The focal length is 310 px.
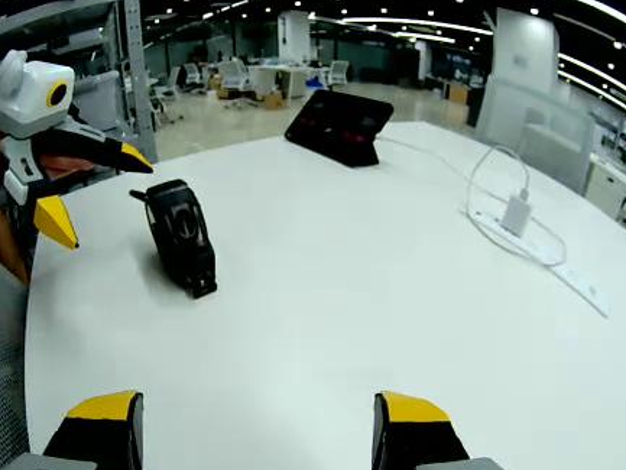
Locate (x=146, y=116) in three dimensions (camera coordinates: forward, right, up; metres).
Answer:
(0.804, -0.504, 0.381)

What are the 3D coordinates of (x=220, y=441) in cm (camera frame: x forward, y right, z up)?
(15.4, -5.2, -13.0)

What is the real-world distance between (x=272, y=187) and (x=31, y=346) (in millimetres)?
380

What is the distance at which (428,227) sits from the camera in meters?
0.395

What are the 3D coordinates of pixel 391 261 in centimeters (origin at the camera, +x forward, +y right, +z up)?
(32.7, 8.6, -2.8)

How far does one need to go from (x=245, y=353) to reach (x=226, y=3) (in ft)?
20.603

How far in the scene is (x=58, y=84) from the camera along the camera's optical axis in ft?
0.575

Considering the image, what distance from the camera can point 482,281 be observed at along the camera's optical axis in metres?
0.312

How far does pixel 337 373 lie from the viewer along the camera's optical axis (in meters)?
0.208

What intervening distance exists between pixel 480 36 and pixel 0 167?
651.5 cm

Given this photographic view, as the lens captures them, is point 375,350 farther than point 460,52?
No

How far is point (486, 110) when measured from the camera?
0.940 metres

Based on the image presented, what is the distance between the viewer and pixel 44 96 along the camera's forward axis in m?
0.166

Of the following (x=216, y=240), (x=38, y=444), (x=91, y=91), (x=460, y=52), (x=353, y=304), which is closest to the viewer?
(x=38, y=444)

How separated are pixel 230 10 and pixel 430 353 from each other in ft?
20.960

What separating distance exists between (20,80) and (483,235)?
56.7 cm

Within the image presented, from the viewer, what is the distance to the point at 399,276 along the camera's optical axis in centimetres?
30.7

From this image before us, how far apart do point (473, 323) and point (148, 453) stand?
28.8 cm

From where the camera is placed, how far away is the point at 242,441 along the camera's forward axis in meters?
0.156

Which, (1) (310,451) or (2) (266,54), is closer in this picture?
(1) (310,451)

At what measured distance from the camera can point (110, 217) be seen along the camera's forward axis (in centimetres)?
36.2

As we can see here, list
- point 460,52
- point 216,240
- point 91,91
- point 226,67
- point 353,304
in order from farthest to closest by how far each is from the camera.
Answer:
point 460,52 → point 226,67 → point 91,91 → point 216,240 → point 353,304

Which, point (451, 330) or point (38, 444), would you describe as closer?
point (38, 444)
